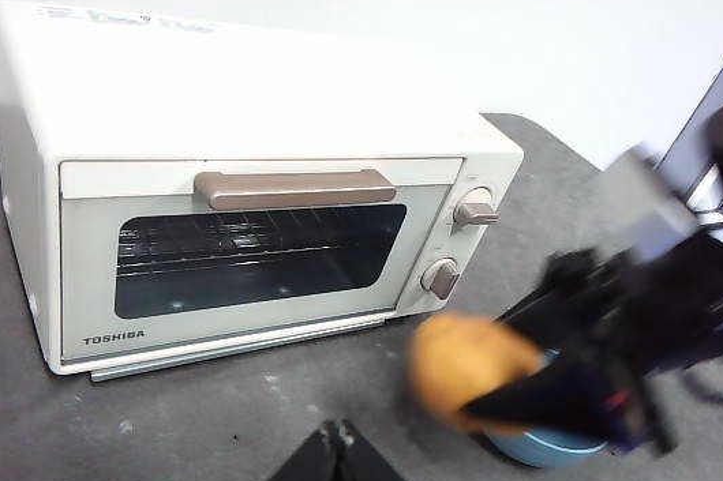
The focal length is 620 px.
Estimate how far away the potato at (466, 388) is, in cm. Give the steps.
Physical span: about 7.7 cm
Edge pixels: (457, 427), (485, 317)
Span in the image = sqrt((485 - 457)^2 + (427 - 317)^2) = 114 px
Distance from the camera = focal length * physical span / span in the image = 620 * 7.7 / 114 = 41.9 cm
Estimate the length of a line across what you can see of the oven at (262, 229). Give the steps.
Physical span: about 27.1 cm
Edge pixels: (254, 27), (267, 344)
Span in the image = sqrt((267 - 254)^2 + (344 - 27)^2) = 317 px
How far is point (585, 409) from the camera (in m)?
0.340
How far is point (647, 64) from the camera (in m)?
1.332
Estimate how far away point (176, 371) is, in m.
0.504
